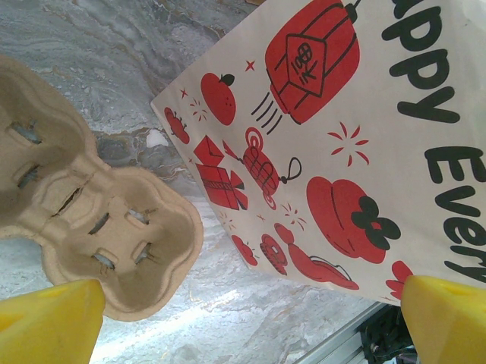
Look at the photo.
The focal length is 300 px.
Operator: Which direction and how far sideways to align the fingertips with the brown pulp insert near 107,224, in centimeters?
Robot: 12.3 cm to the left
Operator: Along the gripper's pointing direction, how far is the fingertip plane from the brown pulp insert near 107,224, in centimeters?
Robot: approx. 14.4 cm
